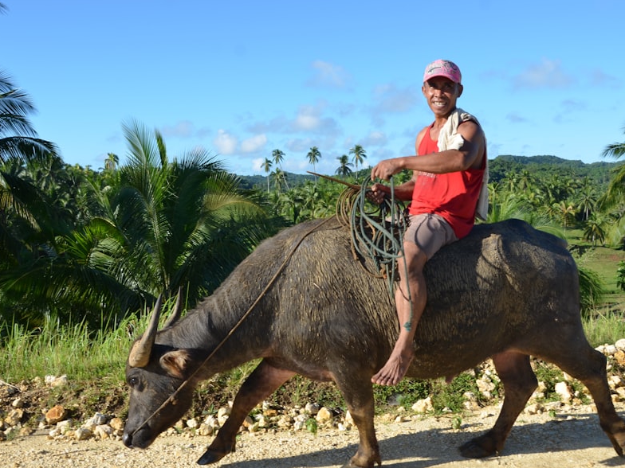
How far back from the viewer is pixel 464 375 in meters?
6.16

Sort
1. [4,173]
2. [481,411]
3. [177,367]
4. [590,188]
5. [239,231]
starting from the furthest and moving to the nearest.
[590,188]
[4,173]
[239,231]
[481,411]
[177,367]

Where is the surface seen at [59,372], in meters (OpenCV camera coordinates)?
(-2.27, 1.24, 6.01)

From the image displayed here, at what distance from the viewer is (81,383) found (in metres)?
5.75

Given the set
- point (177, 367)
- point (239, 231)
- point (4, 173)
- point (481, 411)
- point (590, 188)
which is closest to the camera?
point (177, 367)

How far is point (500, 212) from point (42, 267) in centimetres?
1013

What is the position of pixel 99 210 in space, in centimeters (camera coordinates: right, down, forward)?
(-462, -51, 1455)

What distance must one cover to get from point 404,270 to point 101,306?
985cm

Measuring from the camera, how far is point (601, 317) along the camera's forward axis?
27.6ft

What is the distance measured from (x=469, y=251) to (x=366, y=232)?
0.68 m

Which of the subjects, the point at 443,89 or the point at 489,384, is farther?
the point at 489,384

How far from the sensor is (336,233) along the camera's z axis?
14.8 feet

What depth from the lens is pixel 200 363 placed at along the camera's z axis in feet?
14.1

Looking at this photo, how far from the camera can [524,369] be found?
4.90 metres

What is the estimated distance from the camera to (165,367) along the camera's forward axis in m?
4.20

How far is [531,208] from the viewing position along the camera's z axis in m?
18.9

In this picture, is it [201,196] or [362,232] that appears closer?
[362,232]

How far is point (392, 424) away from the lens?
5.41m

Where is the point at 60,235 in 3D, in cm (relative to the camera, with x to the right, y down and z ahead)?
(-690, 5, 1833)

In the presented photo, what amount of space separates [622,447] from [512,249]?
5.02ft

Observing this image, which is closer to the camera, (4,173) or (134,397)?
(134,397)

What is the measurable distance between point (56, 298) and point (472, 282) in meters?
10.2

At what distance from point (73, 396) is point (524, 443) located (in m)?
3.58
